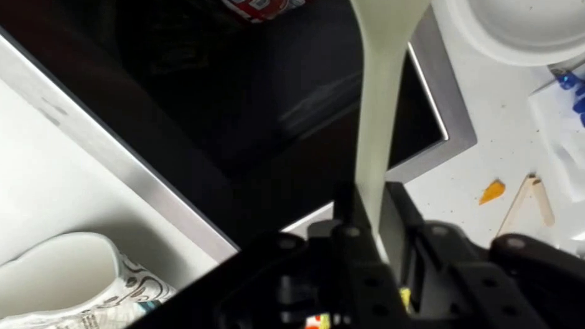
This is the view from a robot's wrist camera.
Of the two, point (337, 140) and the pale cream spoon at (384, 51), which is closest to the camera?
Answer: The pale cream spoon at (384, 51).
i need the depth for point (544, 57)
No need to be exact.
Answer: About 24 centimeters.
Does the gap between the lens and point (500, 293) exceed 6 centimeters? Return a boolean.
Answer: True
Give me the range from the camera to point (532, 234). No need to be exact.
Answer: About 36 centimeters.
Can you measure point (328, 23) to the pale cream spoon at (384, 51)? No need to be exact.
Answer: About 36 centimeters.
What's the depth of point (328, 23) in this frame? No need to be exact.
Answer: About 49 centimeters.
What is the direct line distance between point (532, 234) and point (558, 160)? No need to be exact.
Answer: About 7 centimeters.
